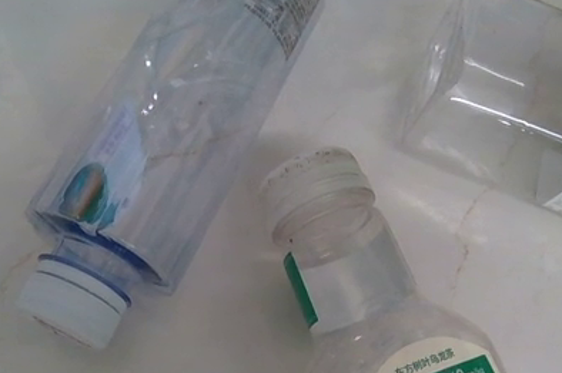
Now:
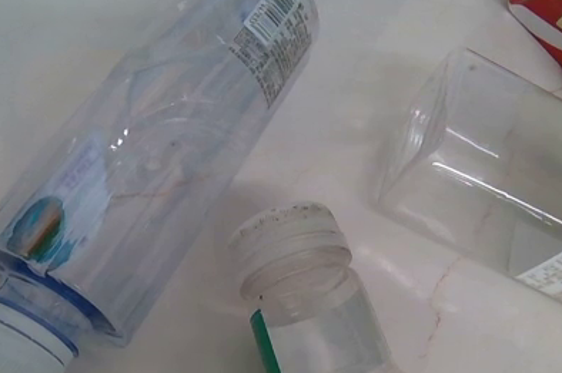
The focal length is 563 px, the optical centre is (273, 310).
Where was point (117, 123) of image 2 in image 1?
[146, 88]
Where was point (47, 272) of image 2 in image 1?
[98, 231]
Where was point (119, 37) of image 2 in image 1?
[140, 3]
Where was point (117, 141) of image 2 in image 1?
[148, 106]
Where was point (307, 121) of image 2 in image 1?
[327, 68]
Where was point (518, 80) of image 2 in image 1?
[536, 4]
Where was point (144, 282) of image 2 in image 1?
[184, 235]
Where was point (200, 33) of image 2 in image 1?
out of view
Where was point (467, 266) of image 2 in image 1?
[493, 198]
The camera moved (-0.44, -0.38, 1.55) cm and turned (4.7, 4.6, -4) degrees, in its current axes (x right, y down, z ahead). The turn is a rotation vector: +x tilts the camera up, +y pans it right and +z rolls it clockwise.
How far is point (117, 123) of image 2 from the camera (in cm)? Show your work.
Same point in image 1: (146, 88)
Lens distortion: small
With the camera's turn undone = (146, 88) rotated by (-4.7, -4.6, 4) degrees = (116, 126)
Parallax in y = 126 − 123 = 3 px, too small to triangulate
Depth by eye ≈ 17.6 cm
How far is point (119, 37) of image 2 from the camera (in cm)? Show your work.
Same point in image 1: (140, 3)
Lens distortion: small
With the camera's turn undone = (140, 3) rotated by (-4.7, -4.6, 4) degrees = (118, 45)
Parallax in y = 45 − 37 = 8 px, too small to triangulate
Depth by eye ≈ 24.3 cm
